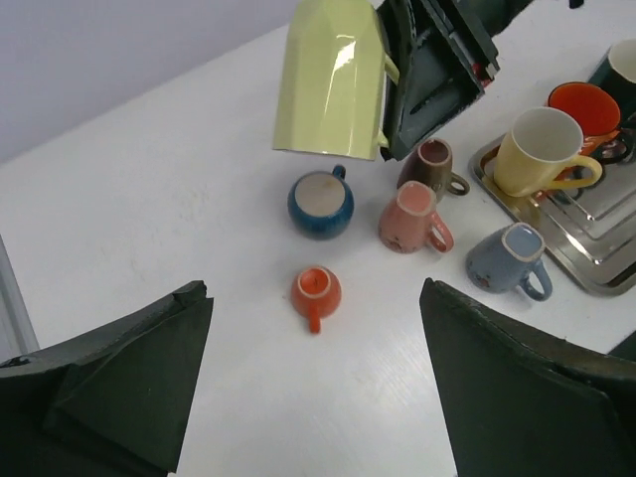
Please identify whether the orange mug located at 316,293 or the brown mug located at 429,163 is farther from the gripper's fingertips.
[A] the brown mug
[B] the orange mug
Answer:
A
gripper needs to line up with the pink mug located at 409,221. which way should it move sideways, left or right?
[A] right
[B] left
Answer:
A
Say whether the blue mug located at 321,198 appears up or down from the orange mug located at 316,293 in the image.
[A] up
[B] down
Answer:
A
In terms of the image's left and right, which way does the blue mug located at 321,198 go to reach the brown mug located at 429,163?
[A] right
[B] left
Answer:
A
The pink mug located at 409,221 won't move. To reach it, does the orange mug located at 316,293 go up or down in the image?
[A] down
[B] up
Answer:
B
